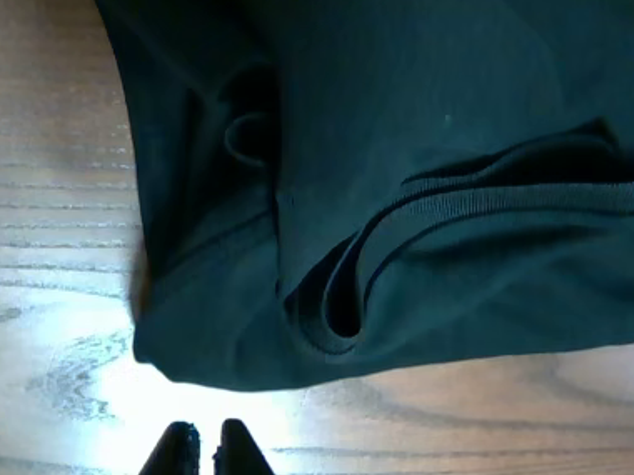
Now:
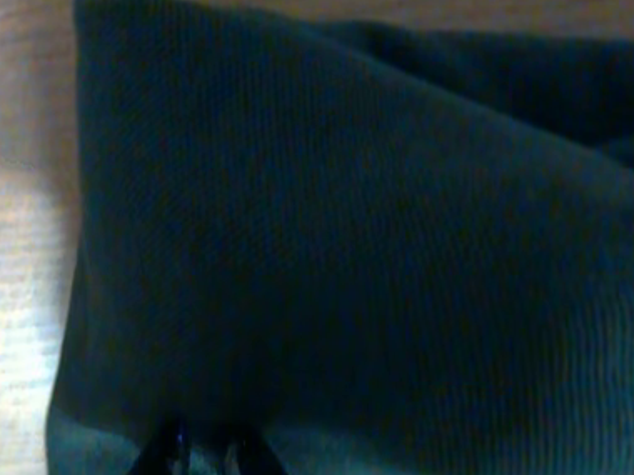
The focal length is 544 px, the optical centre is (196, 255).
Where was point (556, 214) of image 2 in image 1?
out of view
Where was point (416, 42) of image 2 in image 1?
out of view
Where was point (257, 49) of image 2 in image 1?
out of view
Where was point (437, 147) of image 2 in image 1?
out of view
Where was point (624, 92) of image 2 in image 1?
out of view
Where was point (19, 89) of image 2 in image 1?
out of view
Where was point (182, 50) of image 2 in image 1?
out of view
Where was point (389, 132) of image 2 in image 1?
out of view
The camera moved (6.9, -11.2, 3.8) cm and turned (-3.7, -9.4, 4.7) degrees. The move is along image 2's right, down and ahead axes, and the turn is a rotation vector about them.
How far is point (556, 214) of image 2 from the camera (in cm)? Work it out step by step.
Same point in image 1: out of view, so can't triangulate
Depth ≈ 8.5 cm
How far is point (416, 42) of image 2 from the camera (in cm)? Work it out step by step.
Same point in image 1: out of view, so can't triangulate
Depth ≈ 11.2 cm
